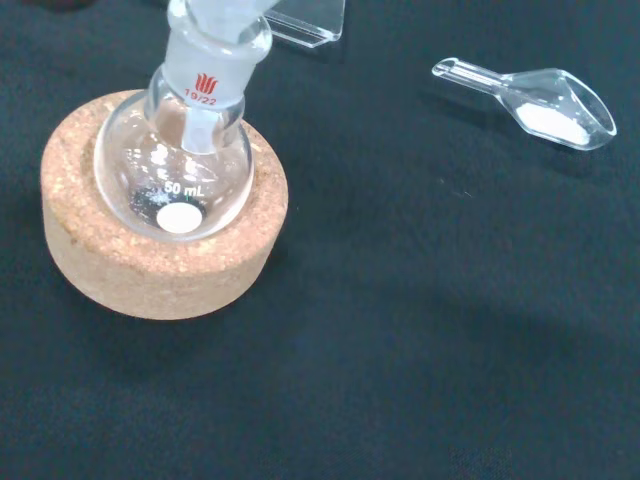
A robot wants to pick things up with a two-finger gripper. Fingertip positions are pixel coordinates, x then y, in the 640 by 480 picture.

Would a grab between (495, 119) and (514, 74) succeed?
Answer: Yes

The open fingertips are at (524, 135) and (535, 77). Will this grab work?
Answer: Yes

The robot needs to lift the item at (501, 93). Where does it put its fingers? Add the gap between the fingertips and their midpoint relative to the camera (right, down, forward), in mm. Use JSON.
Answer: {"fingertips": [[508, 66], [590, 172]], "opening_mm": 79, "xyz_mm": [122, -68, 334]}

